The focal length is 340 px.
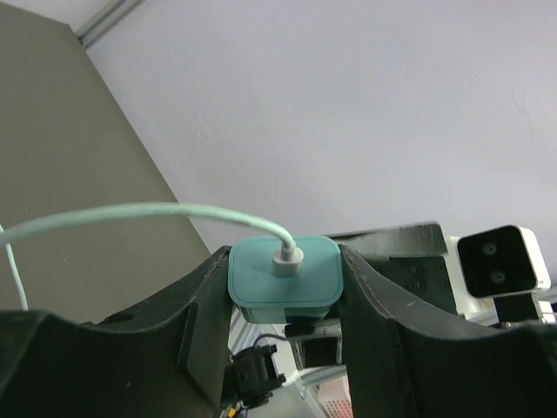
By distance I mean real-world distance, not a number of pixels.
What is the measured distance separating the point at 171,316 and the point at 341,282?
0.067 metres

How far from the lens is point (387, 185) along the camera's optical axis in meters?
0.772

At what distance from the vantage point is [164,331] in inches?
2.53

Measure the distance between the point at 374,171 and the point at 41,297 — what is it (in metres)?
0.649

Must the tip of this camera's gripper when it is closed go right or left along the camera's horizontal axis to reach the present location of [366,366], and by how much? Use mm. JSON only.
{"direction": "right", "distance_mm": 21}

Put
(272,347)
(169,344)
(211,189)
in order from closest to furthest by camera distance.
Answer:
1. (169,344)
2. (272,347)
3. (211,189)

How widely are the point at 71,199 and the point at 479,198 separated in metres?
0.801

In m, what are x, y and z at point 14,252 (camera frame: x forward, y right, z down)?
(0.425, -0.340, 0.054)

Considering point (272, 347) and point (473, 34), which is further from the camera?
point (473, 34)

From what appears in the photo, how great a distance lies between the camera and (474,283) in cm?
22.2

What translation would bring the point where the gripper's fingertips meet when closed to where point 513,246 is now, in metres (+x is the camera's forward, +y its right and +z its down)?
(0.061, 0.143, 0.004)

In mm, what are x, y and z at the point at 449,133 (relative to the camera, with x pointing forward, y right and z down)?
(721, 356, -162)

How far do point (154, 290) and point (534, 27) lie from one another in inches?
34.16

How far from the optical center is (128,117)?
2.758 ft

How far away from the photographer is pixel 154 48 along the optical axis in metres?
0.784

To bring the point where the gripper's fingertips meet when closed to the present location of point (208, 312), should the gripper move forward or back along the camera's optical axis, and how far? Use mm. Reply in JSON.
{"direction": "back", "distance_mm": 53}

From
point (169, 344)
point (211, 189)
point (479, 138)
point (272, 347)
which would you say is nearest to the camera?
point (169, 344)

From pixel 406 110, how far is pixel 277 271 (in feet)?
2.289

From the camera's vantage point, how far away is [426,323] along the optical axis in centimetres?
6.7

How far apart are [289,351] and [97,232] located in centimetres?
37.1

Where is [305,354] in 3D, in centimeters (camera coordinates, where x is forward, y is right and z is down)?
(19.2, 1.3, 8.2)

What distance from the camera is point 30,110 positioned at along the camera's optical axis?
21.75 inches

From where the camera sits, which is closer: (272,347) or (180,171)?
(272,347)

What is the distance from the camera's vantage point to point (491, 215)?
0.750 meters

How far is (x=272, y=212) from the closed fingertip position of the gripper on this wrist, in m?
0.687

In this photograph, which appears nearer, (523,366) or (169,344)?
(523,366)

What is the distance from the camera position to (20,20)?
62.8cm
